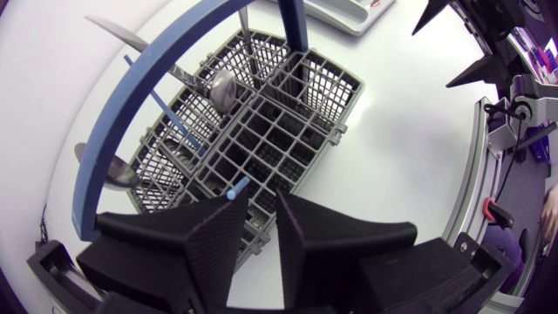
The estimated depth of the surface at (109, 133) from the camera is 6.0 centimetres.
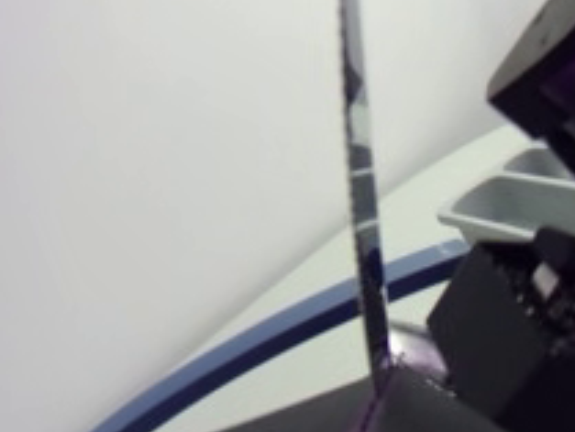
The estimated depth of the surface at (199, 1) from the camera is 74.7 centimetres.
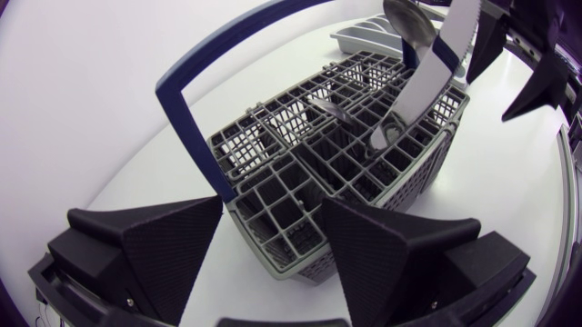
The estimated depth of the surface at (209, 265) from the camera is 22.2 centimetres.
